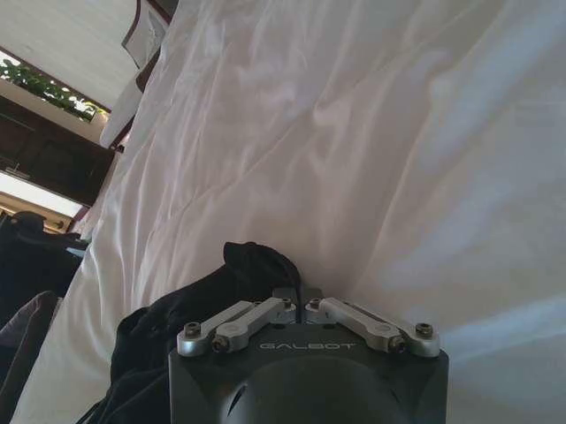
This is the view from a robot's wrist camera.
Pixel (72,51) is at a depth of 342.1 centimetres.
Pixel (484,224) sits 15.3 centimetres from the camera.
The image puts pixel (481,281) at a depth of 14.4 centimetres.
